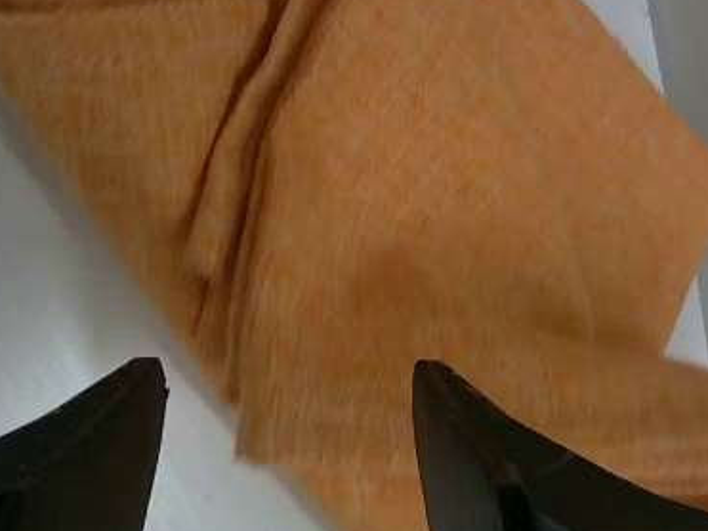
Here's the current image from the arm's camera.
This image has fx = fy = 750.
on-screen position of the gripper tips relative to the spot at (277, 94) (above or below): below
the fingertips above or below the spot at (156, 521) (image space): above
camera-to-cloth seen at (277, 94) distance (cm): 20
